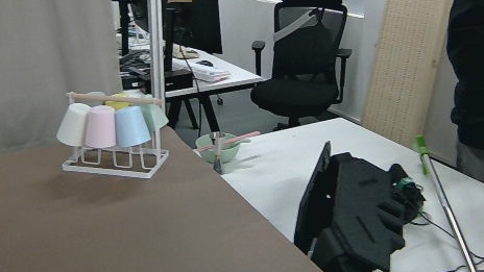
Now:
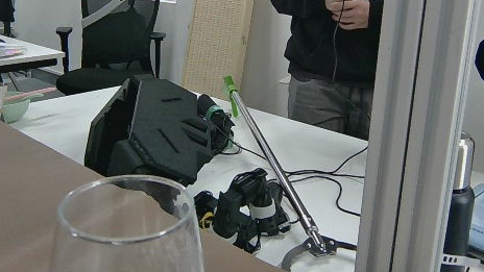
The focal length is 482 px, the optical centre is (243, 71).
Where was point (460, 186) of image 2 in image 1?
out of view
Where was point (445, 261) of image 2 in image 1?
out of view
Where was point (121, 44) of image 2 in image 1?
[308, 57]
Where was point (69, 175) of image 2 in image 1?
[283, 254]
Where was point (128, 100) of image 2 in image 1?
[328, 172]
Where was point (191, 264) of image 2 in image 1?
out of view
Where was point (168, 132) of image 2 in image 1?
[365, 219]
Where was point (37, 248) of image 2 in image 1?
out of view
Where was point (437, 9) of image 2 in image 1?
out of view
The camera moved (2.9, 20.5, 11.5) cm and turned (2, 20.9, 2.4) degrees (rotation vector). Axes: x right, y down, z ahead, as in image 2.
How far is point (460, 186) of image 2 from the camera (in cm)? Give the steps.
Same point in image 1: out of view, so can't triangulate
Depth ≈ 51.8 cm
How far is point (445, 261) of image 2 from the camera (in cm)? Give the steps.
Same point in image 1: out of view, so can't triangulate
Depth ≈ 39.8 cm
